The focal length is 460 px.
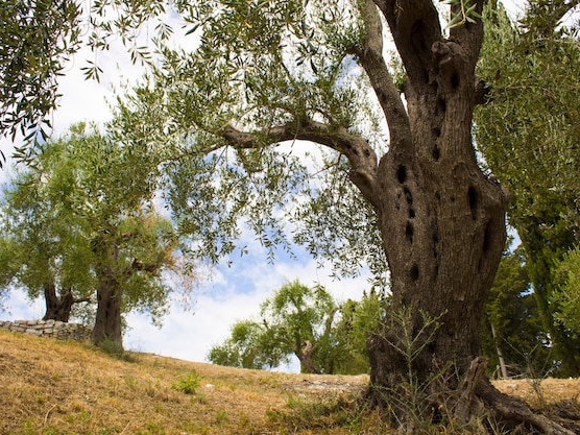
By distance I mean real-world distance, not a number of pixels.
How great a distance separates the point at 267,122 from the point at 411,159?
2.52m

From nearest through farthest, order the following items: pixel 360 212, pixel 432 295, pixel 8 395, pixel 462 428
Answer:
pixel 462 428, pixel 432 295, pixel 8 395, pixel 360 212

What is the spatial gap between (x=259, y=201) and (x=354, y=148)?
95.5 inches

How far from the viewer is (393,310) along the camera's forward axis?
6654mm

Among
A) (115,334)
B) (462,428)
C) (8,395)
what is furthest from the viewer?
(115,334)

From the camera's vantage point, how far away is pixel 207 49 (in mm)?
5778

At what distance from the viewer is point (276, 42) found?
248 inches

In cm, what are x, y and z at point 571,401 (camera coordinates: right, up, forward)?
(416, -271, 665)

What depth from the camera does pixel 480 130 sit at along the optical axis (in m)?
8.46

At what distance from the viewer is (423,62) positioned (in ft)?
22.1

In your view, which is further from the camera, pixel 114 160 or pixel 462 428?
pixel 114 160

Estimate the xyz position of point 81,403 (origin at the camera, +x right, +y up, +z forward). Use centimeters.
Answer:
(-361, -322, 809)

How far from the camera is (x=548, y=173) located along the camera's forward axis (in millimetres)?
7172

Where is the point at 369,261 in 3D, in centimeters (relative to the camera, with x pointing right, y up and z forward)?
(178, -97, 1015)

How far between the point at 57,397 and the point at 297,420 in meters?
4.43

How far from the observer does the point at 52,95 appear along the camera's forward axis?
4232mm

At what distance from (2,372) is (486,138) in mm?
10076

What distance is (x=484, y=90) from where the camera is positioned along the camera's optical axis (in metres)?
7.10

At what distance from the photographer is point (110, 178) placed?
25.9 ft

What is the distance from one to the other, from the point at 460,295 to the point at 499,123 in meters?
2.87

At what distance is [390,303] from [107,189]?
5.09 m

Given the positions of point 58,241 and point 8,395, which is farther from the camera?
point 58,241
